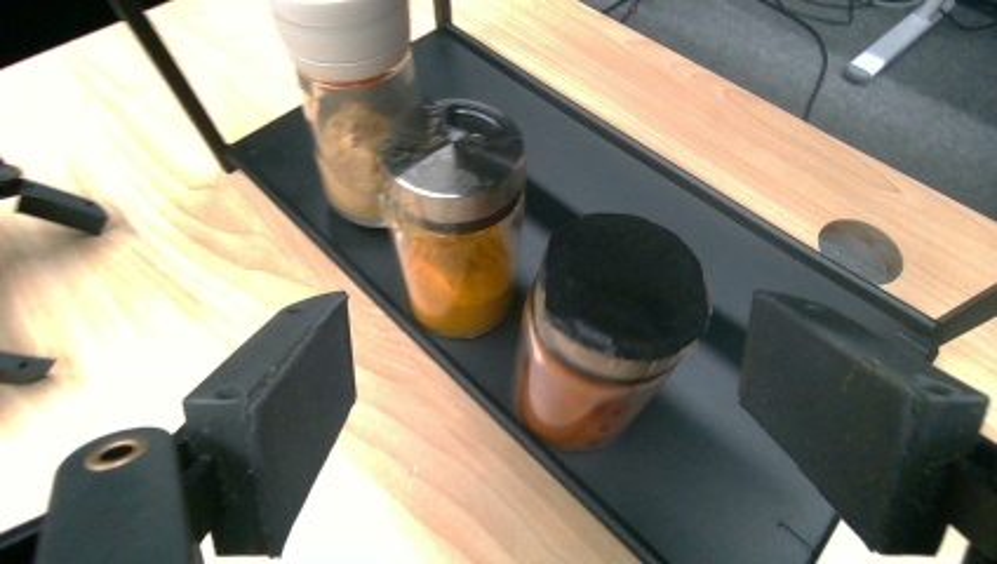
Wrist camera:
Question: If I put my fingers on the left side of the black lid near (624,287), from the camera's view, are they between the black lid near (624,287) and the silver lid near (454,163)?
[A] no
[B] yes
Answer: [B]

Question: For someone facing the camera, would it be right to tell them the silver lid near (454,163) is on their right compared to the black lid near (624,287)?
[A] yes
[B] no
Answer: [A]

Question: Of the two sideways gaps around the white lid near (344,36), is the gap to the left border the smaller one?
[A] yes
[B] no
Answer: [A]

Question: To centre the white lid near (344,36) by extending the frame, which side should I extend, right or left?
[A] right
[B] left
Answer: [B]

